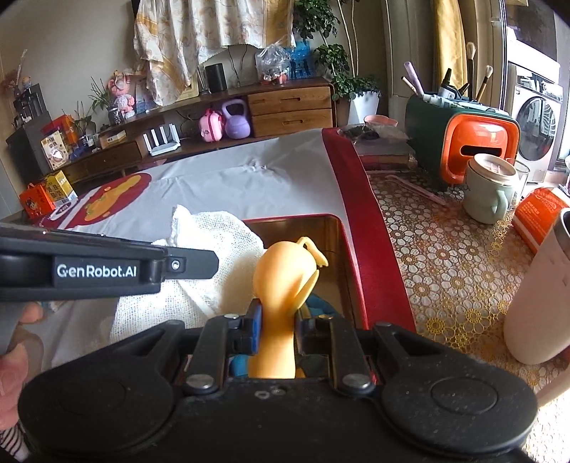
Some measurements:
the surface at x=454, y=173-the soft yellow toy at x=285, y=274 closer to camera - The soft yellow toy at x=285, y=274
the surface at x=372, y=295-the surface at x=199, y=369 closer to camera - The surface at x=199, y=369
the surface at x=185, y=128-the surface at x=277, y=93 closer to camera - The surface at x=277, y=93
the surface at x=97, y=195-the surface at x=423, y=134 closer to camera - The surface at x=423, y=134
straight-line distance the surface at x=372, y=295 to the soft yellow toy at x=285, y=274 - 148 mm
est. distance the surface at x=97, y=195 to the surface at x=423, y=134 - 755 mm
